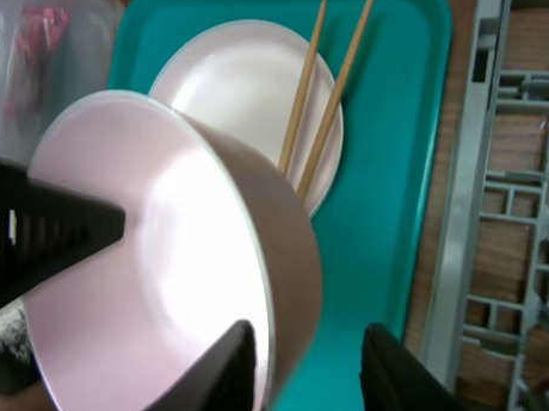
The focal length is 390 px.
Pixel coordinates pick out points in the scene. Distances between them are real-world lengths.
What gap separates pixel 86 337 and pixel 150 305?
0.088ft

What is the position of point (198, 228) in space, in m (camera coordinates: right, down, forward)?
(-0.031, 0.009, 0.162)

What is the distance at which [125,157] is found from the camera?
15.6 cm

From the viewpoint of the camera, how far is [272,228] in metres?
0.099

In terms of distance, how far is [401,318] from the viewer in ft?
0.824

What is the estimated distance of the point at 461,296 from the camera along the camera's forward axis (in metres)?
0.169

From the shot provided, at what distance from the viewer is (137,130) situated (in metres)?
0.144

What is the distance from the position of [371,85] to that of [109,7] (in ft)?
0.908

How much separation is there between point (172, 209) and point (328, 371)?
0.611ft

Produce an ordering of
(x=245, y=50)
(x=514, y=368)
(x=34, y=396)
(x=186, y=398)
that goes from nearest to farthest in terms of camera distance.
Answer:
(x=186, y=398), (x=514, y=368), (x=245, y=50), (x=34, y=396)

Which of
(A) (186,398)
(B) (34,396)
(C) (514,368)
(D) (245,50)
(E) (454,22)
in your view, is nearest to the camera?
(A) (186,398)

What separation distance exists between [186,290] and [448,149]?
18.9 centimetres

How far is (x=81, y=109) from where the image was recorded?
0.409 feet

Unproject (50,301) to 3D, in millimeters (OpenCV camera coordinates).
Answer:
(-86, 37, 157)

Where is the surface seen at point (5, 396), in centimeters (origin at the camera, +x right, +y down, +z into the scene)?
(-25.0, 17.8, 38.3)

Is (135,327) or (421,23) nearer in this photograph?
(135,327)

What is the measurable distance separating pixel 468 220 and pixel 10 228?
6.78 inches

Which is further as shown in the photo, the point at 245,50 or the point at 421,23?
the point at 245,50

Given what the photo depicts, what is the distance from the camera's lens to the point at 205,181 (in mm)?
157

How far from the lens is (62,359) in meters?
0.154

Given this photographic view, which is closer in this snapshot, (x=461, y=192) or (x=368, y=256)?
(x=461, y=192)

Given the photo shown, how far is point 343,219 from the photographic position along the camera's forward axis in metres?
0.285

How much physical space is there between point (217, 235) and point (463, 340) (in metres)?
0.173
